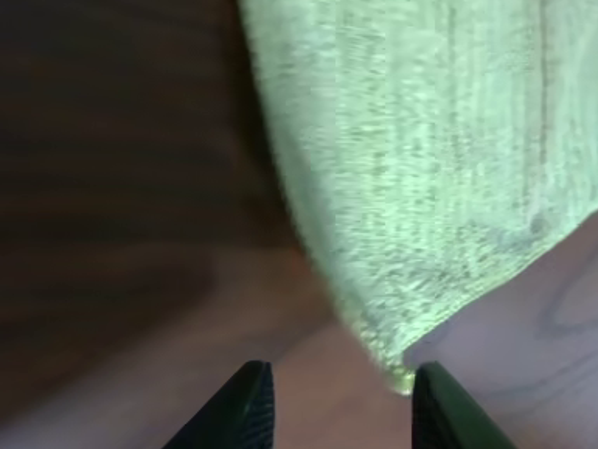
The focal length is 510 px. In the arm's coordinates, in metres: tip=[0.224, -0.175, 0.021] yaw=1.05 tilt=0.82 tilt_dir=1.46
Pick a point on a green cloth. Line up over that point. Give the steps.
Green cloth: pixel (465, 45)
Spot straight below the gripper: (231, 330)
Gap right in the picture: about 0.084 m
Gap up in the picture: about 0.074 m
Picture right, in the arm's axes = (cos(yaw), sin(yaw)) = (cos(1.05), sin(1.05)) = (0.498, 0.867)
Picture up, in the arm's axes = (-sin(yaw), cos(yaw)) = (-0.867, 0.498)
Move = gap right * picture right + gap up * picture up = 0.084 * (0.498, 0.867) + 0.074 * (-0.867, 0.498) = (-0.022, 0.110) m
New position = tip + move = (0.224, -0.175) + (-0.022, 0.110) = (0.202, -0.065) m
Length of the move = sqrt((-0.022)^2 + 0.110^2) = 0.112 m
Lined up to begin with (within 0.02 m)? 0.112 >= 0.02, so no
